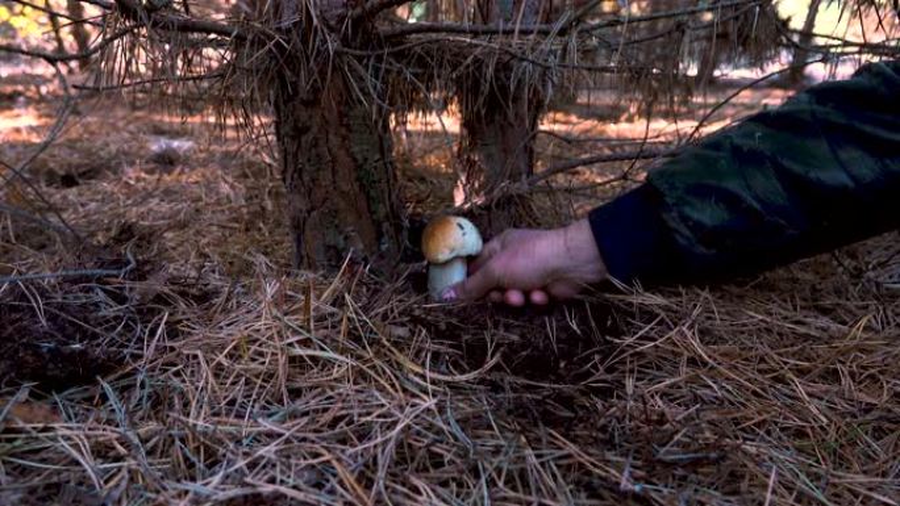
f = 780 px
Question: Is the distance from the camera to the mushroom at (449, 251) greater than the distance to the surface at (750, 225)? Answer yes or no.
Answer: yes

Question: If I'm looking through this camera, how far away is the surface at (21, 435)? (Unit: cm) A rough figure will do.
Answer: 54 centimetres.

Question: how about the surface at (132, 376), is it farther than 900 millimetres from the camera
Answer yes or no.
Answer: no

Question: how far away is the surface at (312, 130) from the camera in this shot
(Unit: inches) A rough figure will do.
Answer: 29 inches or so.

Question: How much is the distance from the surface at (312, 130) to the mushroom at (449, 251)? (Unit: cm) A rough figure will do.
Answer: roughly 18 centimetres

